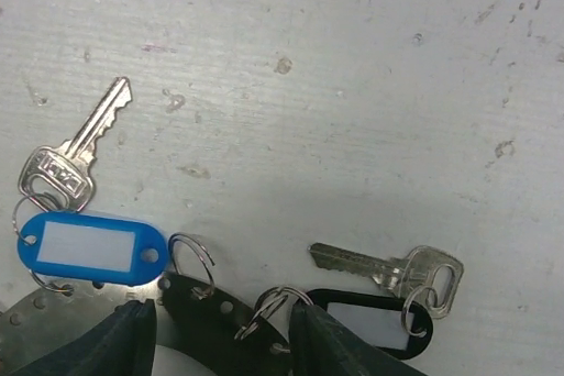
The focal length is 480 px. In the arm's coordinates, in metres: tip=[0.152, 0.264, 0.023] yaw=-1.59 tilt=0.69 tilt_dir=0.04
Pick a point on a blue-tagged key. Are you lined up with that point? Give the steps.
Blue-tagged key: pixel (89, 250)
Where the gripper would land, going straight down: (224, 295)
Error right in the picture ≈ -0.045 m
Error up in the picture ≈ 0.016 m
Picture right, in the arm's axes = (cos(yaw), sin(yaw)) = (cos(-1.59), sin(-1.59)) = (-0.019, -1.000)
Picture up, in the arm's axes = (-sin(yaw), cos(yaw)) = (1.000, -0.019)
Move = error right × picture right + error up × picture up = -0.045 × (-0.019, -1.000) + 0.016 × (1.000, -0.019) = (0.017, 0.045) m
New position = tip + move = (0.152, 0.264) + (0.017, 0.045) = (0.169, 0.309) m
Length of the move = √(0.017² + 0.045²) = 0.048 m
Lined up (within 0.02 m)? 0.048 ≥ 0.02, so no
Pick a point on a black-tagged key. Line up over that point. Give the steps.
Black-tagged key: pixel (384, 320)
Where the gripper would land, going straight down: (224, 295)
Error right in the picture ≈ 0.056 m
Error up in the picture ≈ -0.009 m
Picture right, in the arm's axes = (cos(yaw), sin(yaw)) = (cos(-1.59), sin(-1.59)) = (-0.019, -1.000)
Picture up, in the arm's axes = (-sin(yaw), cos(yaw)) = (1.000, -0.019)
Move = error right × picture right + error up × picture up = 0.056 × (-0.019, -1.000) + (-0.009) × (1.000, -0.019) = (-0.010, -0.056) m
New position = tip + move = (0.152, 0.264) + (-0.010, -0.056) = (0.142, 0.208) m
Length of the move = √((-0.010)² + (-0.056)²) = 0.057 m
Lined up already (within 0.02 m)? 0.057 ≥ 0.02, so no
